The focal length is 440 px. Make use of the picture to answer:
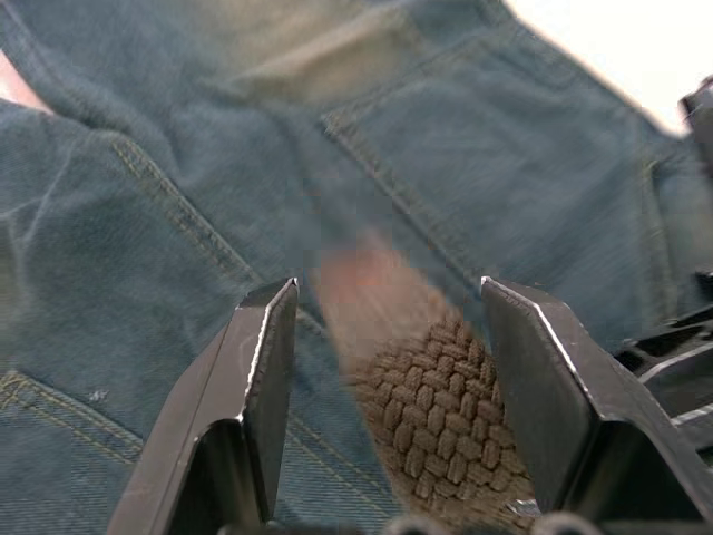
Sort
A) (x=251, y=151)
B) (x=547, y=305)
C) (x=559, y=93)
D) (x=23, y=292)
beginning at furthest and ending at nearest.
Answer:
(x=559, y=93)
(x=251, y=151)
(x=23, y=292)
(x=547, y=305)

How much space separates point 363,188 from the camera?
21.7 centimetres

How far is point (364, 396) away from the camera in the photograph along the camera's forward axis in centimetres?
10.3

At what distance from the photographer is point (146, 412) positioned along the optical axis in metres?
0.167

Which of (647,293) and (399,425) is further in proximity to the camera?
(647,293)

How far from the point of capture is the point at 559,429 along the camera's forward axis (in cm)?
6.5

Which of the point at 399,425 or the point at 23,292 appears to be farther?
the point at 23,292

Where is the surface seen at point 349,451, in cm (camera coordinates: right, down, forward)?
(-0.3, 7.0, 16.5)

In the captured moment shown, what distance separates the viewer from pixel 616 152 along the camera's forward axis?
0.784 feet

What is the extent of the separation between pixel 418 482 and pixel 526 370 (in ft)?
0.111

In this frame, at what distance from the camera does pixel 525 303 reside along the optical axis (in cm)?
7.8

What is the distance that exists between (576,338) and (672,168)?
0.225 m

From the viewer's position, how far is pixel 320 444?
0.166m

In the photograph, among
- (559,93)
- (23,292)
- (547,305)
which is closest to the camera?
(547,305)

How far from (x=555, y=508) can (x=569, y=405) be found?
1.7cm

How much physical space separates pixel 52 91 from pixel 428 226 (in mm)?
201

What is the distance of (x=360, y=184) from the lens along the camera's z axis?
0.714 feet

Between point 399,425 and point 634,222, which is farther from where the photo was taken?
point 634,222

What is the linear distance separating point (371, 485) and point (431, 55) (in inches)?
9.20

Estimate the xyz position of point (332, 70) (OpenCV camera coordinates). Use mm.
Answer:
(-13, -110, 247)

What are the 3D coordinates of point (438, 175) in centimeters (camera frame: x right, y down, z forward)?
(4.2, -4.7, 22.6)

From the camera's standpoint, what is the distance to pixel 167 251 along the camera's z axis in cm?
19.1
